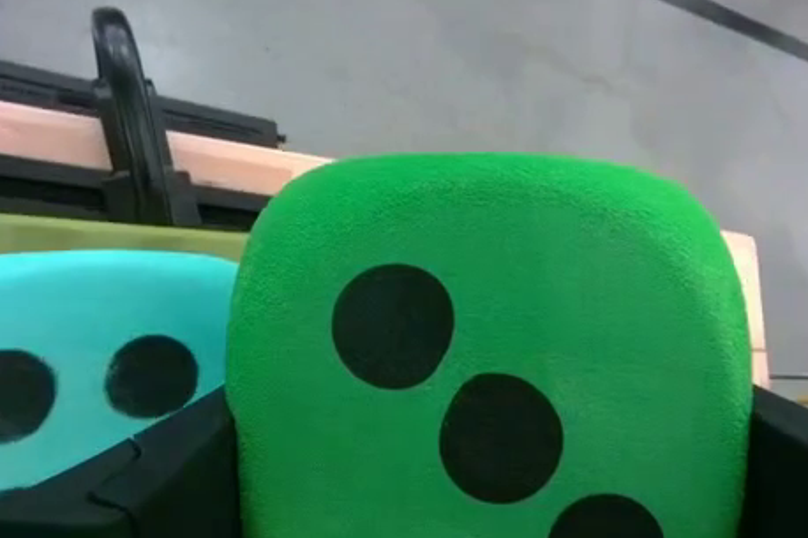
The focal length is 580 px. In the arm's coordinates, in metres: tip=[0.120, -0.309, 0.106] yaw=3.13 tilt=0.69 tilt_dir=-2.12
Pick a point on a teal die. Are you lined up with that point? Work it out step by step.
Teal die: pixel (50, 380)
Spot straight below the gripper: (491, 396)
Offset right in the picture ≈ -0.078 m
Offset up in the picture ≈ 0.002 m
Picture right, in the arm's axes = (cos(yaw), sin(yaw)) = (cos(3.13), sin(3.13)) = (-1.000, 0.012)
Picture up, in the arm's axes = (-sin(yaw), cos(yaw)) = (-0.012, -1.000)
Move = offset right * picture right + offset up * picture up = -0.078 * (-1.000, 0.012) + 0.002 * (-0.012, -1.000) = (0.078, -0.003) m
Target = tip + move = (0.120, -0.309) + (0.078, -0.003) = (0.198, -0.312) m
Distance to move = sqrt(0.078^2 + (-0.003)^2) = 0.078 m
Lined up (within 0.02 m)? 0.078 >= 0.02, so no
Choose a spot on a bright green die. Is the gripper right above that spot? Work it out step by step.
Bright green die: pixel (489, 388)
Spot straight below the gripper: (491, 396)
Offset right in the picture ≈ -0.014 m
Offset up in the picture ≈ -0.001 m
Picture right, in the arm's axes = (cos(yaw), sin(yaw)) = (cos(3.13), sin(3.13)) = (-1.000, 0.012)
Picture up, in the arm's axes = (-sin(yaw), cos(yaw)) = (-0.012, -1.000)
Move = offset right * picture right + offset up * picture up = -0.014 * (-1.000, 0.012) + (-0.001) * (-0.012, -1.000) = (0.014, 0.001) m
Target = tip + move = (0.120, -0.309) + (0.014, 0.001) = (0.134, -0.308) m
Distance to move = sqrt(0.014^2 + 0.001^2) = 0.014 m
Lined up (within 0.02 m)? 0.014 < 0.02, so yes
